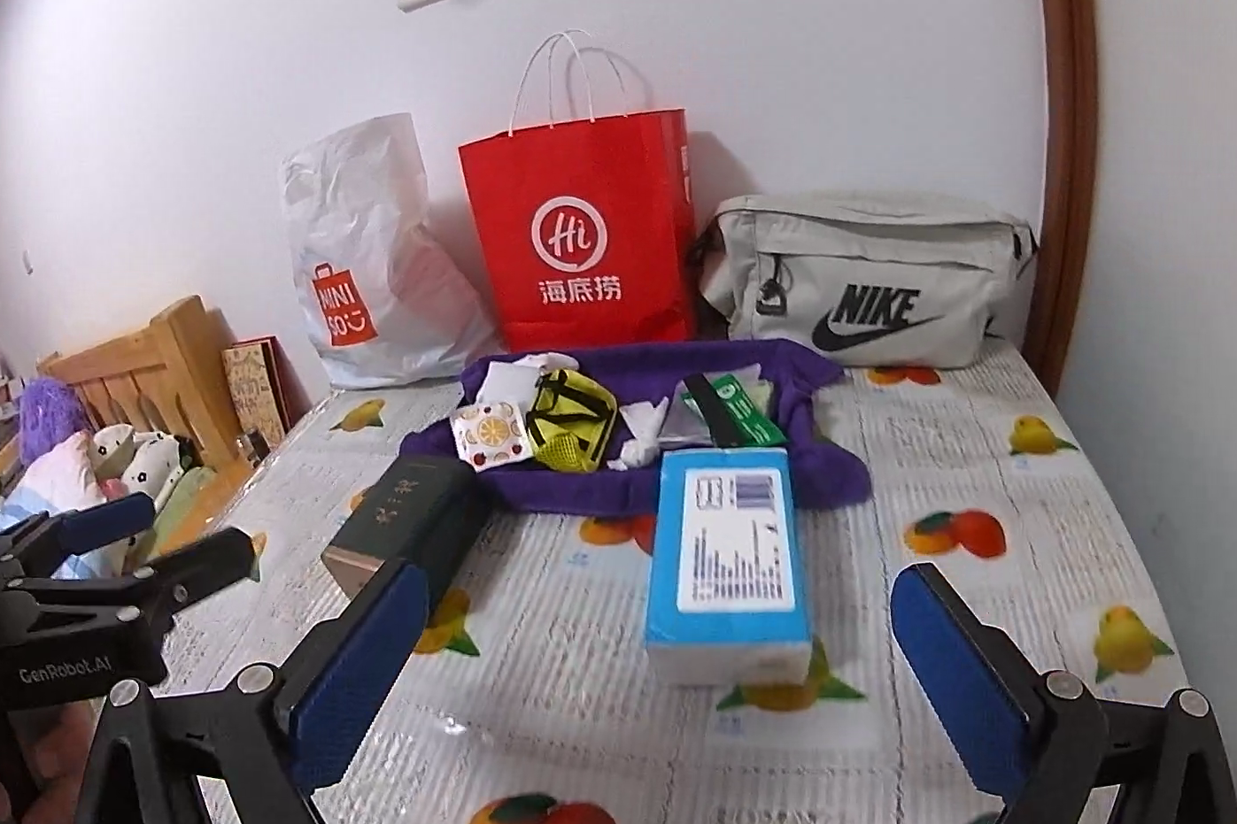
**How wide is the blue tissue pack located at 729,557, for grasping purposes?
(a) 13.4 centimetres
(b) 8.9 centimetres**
b

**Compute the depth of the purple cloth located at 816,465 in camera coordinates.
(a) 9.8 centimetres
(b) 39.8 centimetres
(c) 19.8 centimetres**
b

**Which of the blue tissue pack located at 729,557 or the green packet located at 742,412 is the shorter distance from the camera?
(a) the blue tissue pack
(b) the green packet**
a

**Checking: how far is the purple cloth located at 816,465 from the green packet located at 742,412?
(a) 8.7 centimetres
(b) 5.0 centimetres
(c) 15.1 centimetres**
a

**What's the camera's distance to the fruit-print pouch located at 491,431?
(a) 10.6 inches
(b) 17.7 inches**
b

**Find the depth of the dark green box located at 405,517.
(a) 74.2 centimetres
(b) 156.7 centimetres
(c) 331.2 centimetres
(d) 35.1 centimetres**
d

